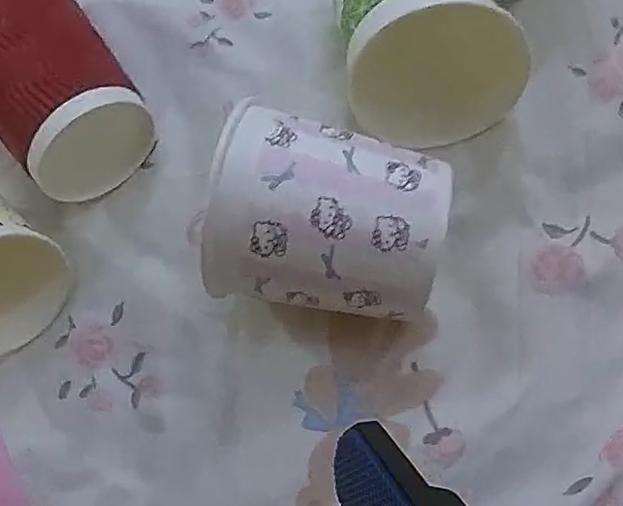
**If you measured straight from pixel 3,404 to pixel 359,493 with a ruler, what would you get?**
19.9 cm.

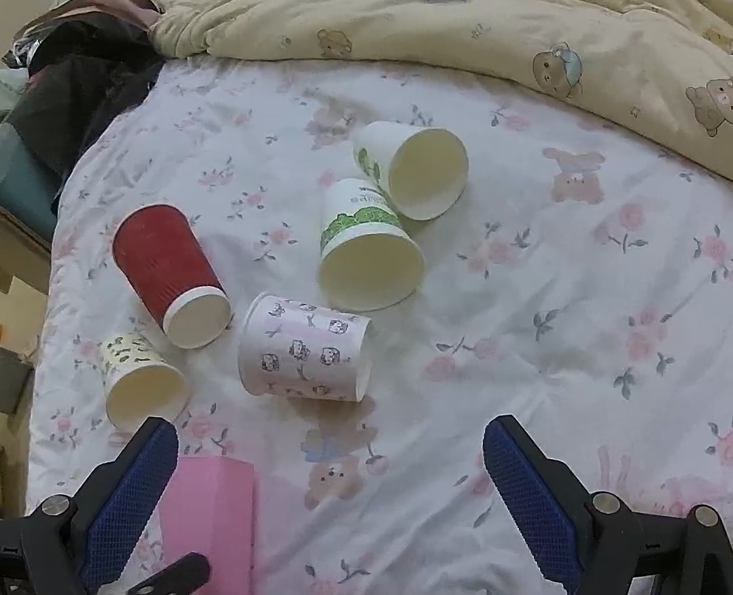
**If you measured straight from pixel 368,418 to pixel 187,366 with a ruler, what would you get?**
17.4 cm.

